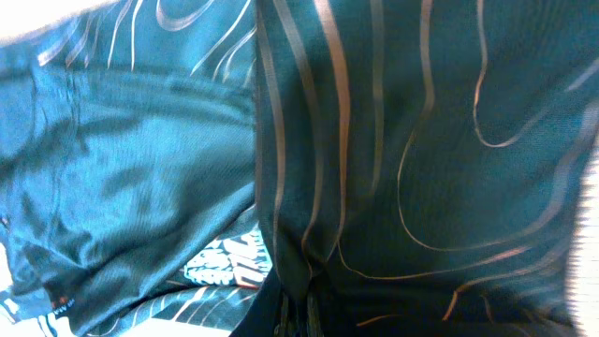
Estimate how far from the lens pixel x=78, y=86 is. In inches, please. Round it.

7 inches

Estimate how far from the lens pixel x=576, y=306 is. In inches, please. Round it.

5 inches

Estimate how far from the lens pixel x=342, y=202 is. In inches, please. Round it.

6 inches

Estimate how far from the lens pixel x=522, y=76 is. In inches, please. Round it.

5 inches

